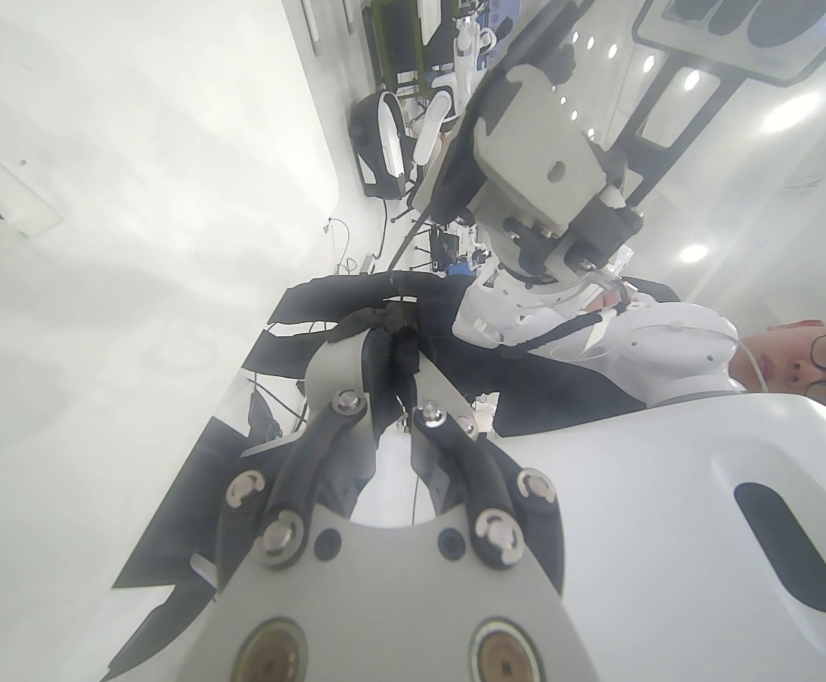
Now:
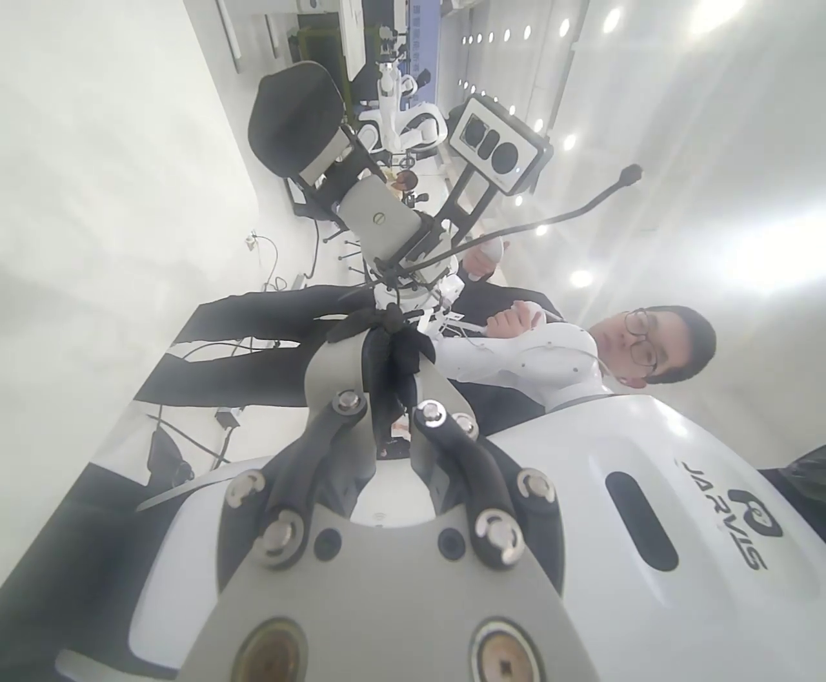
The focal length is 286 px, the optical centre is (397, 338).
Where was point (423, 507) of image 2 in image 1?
hidden
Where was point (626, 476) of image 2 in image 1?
[766, 488]
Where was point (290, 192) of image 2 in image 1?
[361, 173]
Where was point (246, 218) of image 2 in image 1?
[329, 200]
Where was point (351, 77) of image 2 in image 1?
[425, 41]
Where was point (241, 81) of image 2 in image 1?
[319, 64]
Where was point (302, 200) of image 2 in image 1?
[372, 180]
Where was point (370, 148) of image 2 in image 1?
[442, 118]
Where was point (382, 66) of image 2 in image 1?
[459, 21]
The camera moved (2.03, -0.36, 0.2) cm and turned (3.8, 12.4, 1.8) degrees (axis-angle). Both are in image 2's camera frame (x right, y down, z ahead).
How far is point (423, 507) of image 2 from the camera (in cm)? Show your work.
In image 1: hidden, so can't triangulate
Estimated depth ≈ 29.5 cm
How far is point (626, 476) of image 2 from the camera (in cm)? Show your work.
In image 1: (766, 488)
Lens distortion: small
Corrected for the turn = (766, 488) rotated by (-3.8, -12.4, -1.8) degrees = (647, 470)
Disparity in x = 647 - 626 = 21 px
Pixels from centre = 647 - 397 = 250 px
Depth = (focal length · move right - pixels from centre · move ahead) / disparity = (286 · 2.03 - 250 · 0.2) / 21 = (580.58 - 50) / 21 = 530.58 / 21 = 25.3 cm
